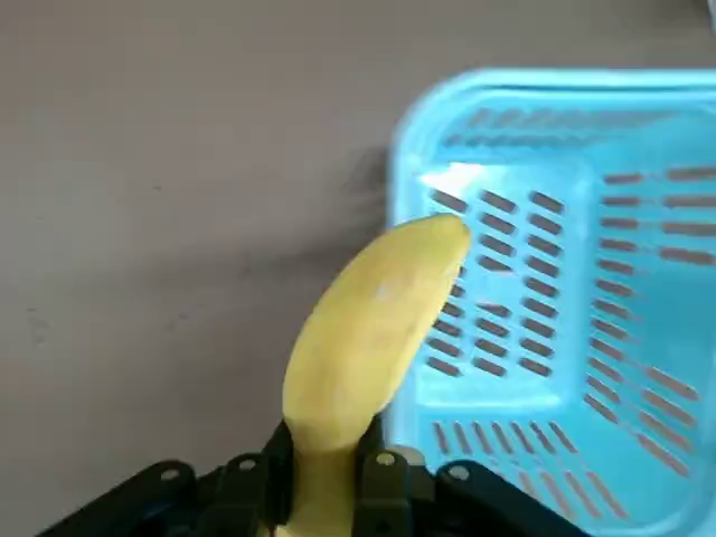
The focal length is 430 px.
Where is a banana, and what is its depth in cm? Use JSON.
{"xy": [359, 340], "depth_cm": 12.6}
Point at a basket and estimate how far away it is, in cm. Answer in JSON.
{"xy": [561, 374], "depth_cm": 37.3}
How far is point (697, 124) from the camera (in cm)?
21.9
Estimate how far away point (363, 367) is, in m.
0.126
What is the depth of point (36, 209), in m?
0.362
